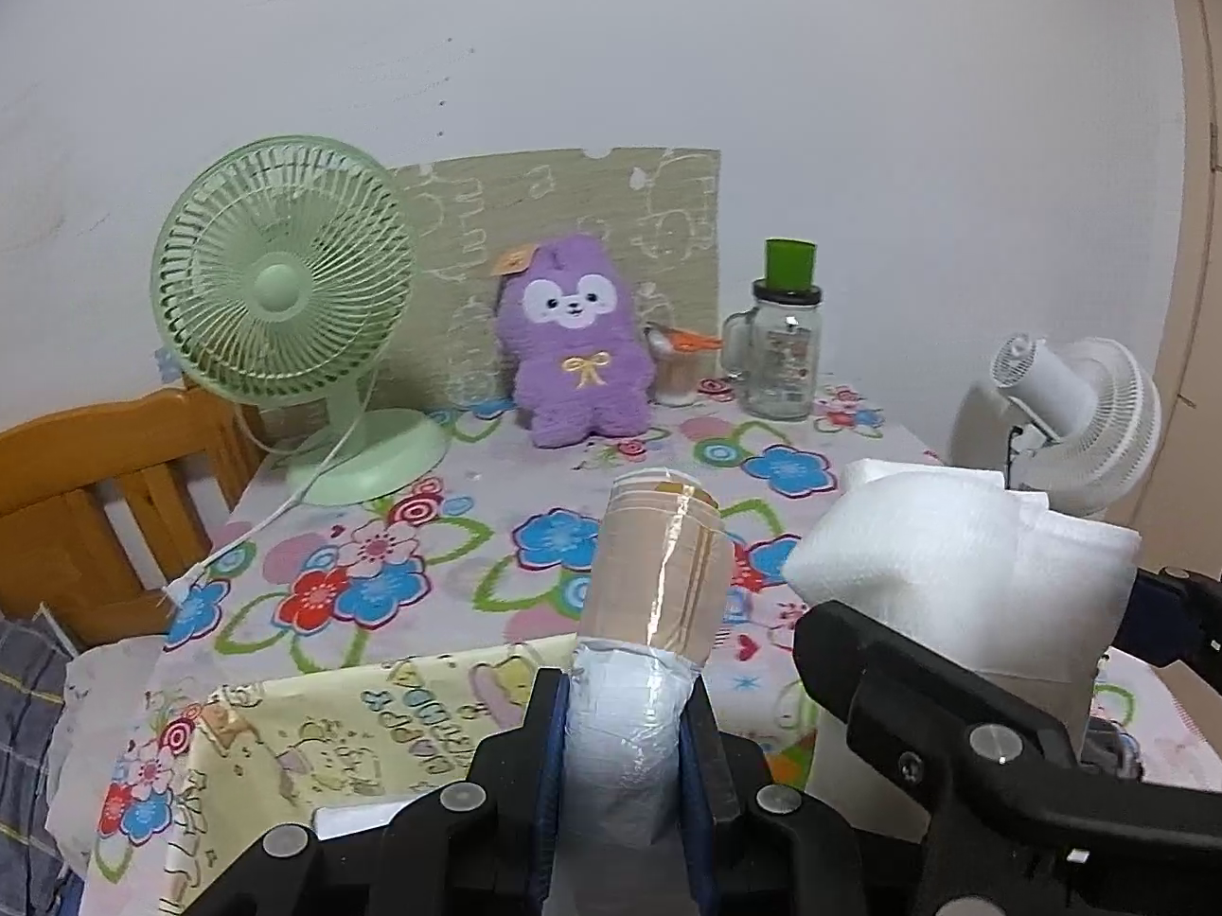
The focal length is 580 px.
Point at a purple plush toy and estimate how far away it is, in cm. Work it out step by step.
Location: (566, 325)
Opposite edges: (516, 357), (636, 326)
Apparent span = √((636 − 516)² + (357 − 326)²) = 124 px
Actual span ≈ 12.2 cm
Depth = focal length × actual span / apparent span = 580 × 12.2 / 124 = 57.1 cm
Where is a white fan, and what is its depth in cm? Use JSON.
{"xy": [1091, 402], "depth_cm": 60.6}
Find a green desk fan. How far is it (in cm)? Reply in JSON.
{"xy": [282, 256], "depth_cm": 32.8}
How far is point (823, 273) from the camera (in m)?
0.652
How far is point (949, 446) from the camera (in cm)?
85.5
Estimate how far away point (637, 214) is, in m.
0.577
